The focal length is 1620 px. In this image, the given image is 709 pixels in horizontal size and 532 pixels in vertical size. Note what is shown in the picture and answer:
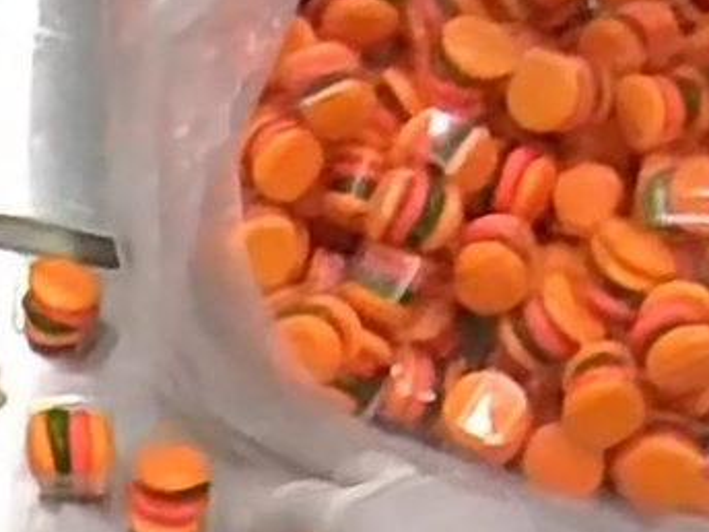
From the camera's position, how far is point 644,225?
616mm

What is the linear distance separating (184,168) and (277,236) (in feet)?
0.139

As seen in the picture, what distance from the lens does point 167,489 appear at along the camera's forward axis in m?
0.588

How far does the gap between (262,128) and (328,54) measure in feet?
0.122

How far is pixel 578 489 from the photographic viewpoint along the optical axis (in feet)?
2.018

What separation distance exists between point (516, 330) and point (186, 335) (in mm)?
122

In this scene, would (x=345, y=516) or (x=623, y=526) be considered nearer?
(x=345, y=516)

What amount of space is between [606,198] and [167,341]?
17.4cm

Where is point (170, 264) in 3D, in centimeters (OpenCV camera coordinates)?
(-6.8, 0.0, 59.7)

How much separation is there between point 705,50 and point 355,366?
0.174 meters

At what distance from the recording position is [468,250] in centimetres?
60.6

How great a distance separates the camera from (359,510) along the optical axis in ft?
1.732

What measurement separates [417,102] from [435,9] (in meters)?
0.043

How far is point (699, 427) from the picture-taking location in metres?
0.620

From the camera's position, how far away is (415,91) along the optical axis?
2.062 ft

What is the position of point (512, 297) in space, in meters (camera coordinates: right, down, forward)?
(0.057, 0.012, 0.606)

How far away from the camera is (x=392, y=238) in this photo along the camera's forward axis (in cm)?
60.6

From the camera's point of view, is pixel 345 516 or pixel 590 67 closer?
pixel 345 516

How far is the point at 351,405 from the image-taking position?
2.020 feet

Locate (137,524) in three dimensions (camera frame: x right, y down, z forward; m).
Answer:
(-0.081, 0.097, 0.600)
